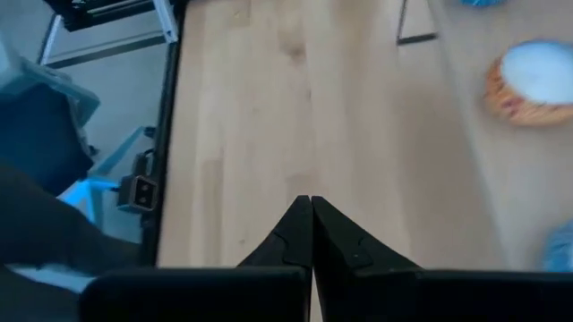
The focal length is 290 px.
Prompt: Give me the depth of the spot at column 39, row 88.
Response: Around 1042 mm.

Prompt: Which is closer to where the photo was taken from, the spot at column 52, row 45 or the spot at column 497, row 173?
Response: The spot at column 497, row 173.

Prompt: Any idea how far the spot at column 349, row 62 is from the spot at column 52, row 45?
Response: Around 2498 mm.

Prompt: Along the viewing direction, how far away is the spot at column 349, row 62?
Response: Around 450 mm.

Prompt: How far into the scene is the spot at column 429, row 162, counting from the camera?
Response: Around 367 mm.

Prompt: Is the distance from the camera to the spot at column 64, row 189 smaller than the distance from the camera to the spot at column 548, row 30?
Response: No.

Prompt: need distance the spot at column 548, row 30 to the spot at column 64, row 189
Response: Around 1262 mm.

